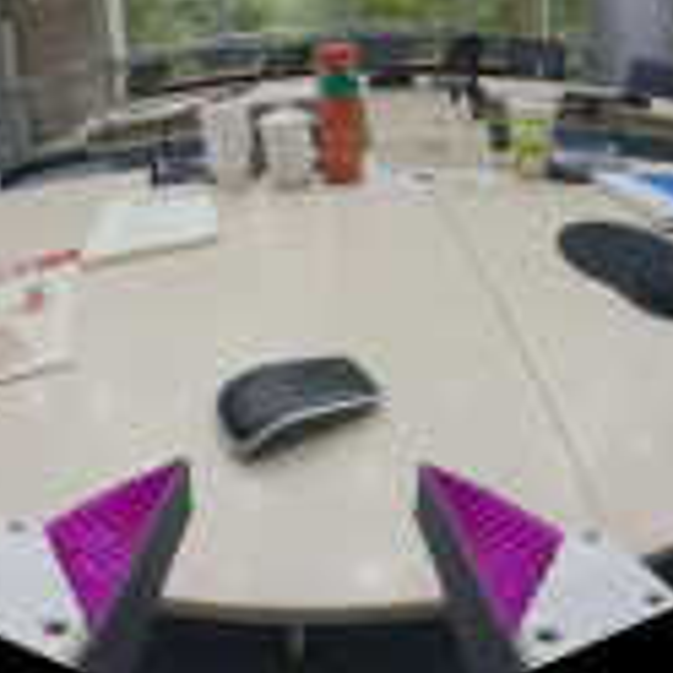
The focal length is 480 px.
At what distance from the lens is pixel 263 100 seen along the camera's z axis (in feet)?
5.618

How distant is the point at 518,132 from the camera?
0.667m

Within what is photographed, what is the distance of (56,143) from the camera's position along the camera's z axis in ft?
14.794

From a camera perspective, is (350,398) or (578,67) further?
(578,67)

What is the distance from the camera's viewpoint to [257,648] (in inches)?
35.89

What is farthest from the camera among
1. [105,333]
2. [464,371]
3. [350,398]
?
[105,333]

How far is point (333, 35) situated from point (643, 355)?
5.423m

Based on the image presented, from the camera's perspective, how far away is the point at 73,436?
0.986 ft

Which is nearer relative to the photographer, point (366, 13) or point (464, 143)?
point (464, 143)

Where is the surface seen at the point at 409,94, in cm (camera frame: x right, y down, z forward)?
(15.1, -47.1, 84.4)

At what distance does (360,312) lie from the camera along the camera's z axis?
42.3cm

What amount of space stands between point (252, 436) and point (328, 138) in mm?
542

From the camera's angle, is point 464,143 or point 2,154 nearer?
point 464,143

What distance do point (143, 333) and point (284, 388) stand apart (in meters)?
0.177

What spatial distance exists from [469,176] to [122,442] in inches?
26.48

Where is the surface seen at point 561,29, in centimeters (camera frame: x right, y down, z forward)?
(299.4, -380.5, 461.7)

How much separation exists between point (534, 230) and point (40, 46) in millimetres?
5820

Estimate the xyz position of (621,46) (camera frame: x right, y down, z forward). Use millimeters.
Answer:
(2672, -2523, 3096)

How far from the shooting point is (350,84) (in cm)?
64.2

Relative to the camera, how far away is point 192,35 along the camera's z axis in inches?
172.18

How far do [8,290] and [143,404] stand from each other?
1.050 feet

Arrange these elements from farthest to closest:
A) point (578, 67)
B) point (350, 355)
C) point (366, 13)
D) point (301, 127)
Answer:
point (578, 67) → point (366, 13) → point (301, 127) → point (350, 355)

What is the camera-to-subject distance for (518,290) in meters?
0.442
